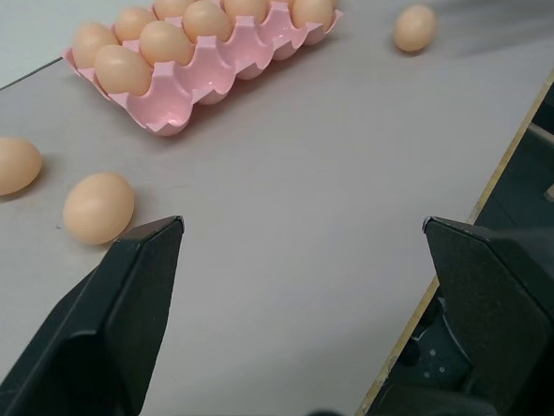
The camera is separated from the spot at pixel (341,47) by 36.6 cm.
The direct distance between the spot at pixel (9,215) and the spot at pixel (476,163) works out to 34.2 cm.
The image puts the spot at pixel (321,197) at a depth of 26.1 cm.
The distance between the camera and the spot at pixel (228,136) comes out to 29.4 cm.
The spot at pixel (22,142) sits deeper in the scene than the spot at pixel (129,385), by 18.5 cm.
